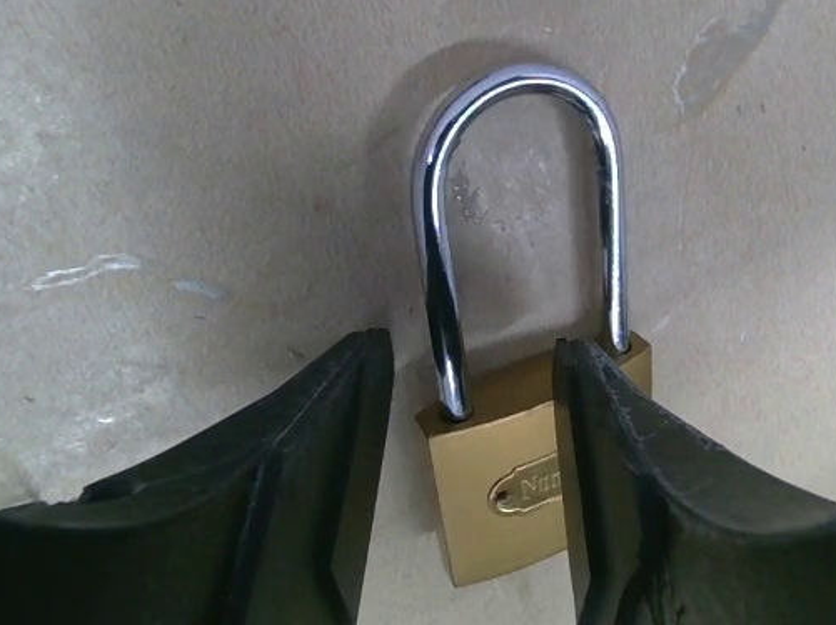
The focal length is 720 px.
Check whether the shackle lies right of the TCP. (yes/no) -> Yes.
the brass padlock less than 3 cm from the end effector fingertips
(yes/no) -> Yes.
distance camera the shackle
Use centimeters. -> 13.9
